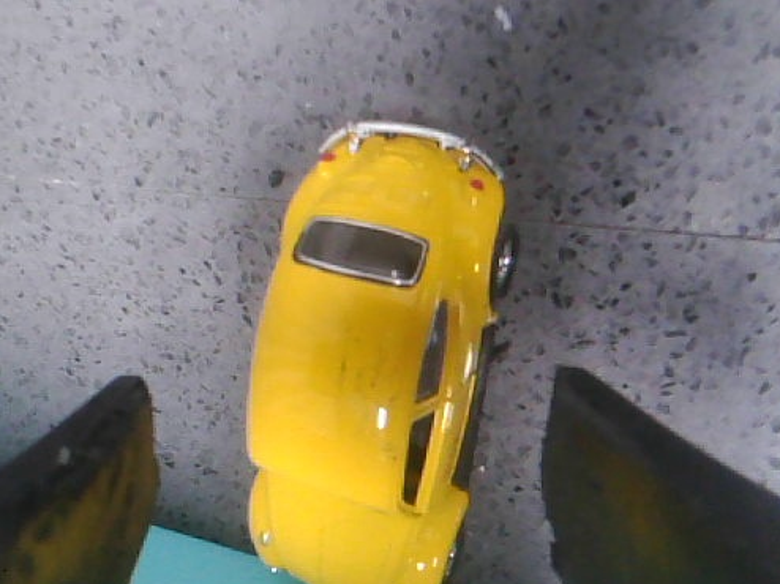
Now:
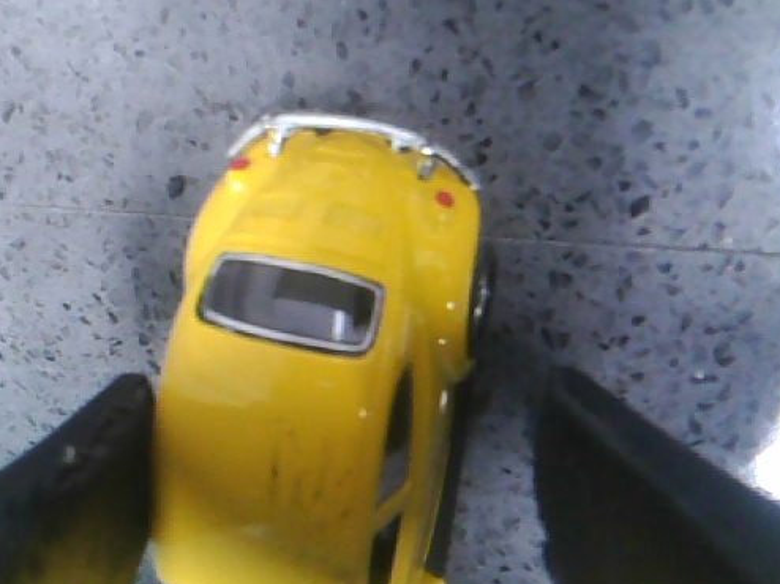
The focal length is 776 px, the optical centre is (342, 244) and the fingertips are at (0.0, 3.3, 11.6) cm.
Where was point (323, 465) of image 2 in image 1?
[378, 363]
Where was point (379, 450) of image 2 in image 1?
[419, 357]
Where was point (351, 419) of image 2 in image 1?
[400, 331]
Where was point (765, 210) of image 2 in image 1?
[721, 203]
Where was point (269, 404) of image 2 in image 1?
[342, 319]
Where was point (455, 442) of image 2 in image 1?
[480, 381]
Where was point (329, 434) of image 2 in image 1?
[383, 342]
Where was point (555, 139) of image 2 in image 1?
[565, 147]
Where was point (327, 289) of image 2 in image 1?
[388, 242]
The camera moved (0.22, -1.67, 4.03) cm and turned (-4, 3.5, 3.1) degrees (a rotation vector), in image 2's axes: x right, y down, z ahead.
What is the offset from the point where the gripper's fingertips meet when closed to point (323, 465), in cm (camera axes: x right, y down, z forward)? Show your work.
Same point in image 1: (378, 363)
Lens distortion: small
With the camera's turn undone = (378, 363) rotated by (4, -3.5, -3.1) degrees = (335, 307)
Parallax in y = 307 - 465 = -158 px
Pixels from centre = 307 - 244 = 63 px
Depth = (focal length · move down - pixels from centre · move ahead) / parallax = (776 · (-1.67) - 63 · 4.03) / (-158) = (-1295.92 - 253.89) / (-158) = -1549.81 / (-158) = 9.8 cm
Right of the camera = (x - centre x) · depth / focal length = (323 - 342) · 9.8 / 776 = -0.2 cm
Down from the camera = (y - centre y) · depth / focal length = (465 - 244) · 9.8 / 776 = 2.8 cm
Offset = (right, down, depth) - fingertips = (-0.2, 2.8, 9.8) - (0.0, 3.3, 11.6) = (-0.2, -0.5, -1.8) cm
Is that point where the fingertips would close? maybe
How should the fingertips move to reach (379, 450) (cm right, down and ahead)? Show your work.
Same point in image 1: (419, 357)
Lens distortion: small
With the camera's turn undone = (419, 357) rotated by (4, -3.5, -3.1) degrees = (375, 299)
Parallax in y = 299 - 450 = -151 px
Pixels from centre = 299 - 244 = 55 px
Depth = (focal length · move down - pixels from centre · move ahead) / parallax = (776 · (-1.67) - 55 · 4.03) / (-151) = (-1295.92 - 221.65) / (-151) = -1517.57 / (-151) = 10.1 cm
Right of the camera = (x - centre x) · depth / focal length = (379 - 342) · 10.1 / 776 = 0.5 cm
Down from the camera = (y - centre y) · depth / focal length = (450 - 244) · 10.1 / 776 = 2.7 cm
Offset = (right, down, depth) - fingertips = (0.5, 2.7, 10.1) - (0.0, 3.3, 11.6) = (0.5, -0.6, -1.5) cm
Is that point where the fingertips would close? maybe
